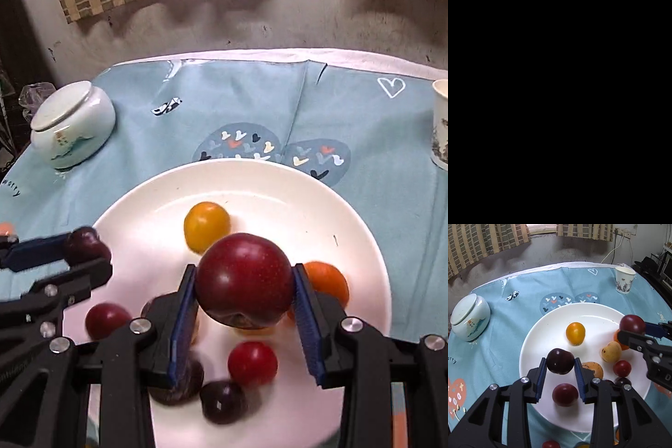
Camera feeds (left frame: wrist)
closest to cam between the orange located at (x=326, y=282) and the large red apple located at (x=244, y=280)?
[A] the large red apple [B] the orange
[A]
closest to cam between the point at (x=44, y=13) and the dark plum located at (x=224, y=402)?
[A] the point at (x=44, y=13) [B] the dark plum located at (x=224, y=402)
[B]
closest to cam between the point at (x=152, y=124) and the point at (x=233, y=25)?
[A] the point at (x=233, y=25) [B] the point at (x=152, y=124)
[B]
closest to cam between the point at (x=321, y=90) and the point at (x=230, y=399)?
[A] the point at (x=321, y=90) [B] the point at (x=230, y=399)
[B]
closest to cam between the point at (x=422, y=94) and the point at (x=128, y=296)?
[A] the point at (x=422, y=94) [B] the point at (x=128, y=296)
[B]
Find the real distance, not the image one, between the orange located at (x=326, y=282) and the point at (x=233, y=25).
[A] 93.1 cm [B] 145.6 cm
[A]
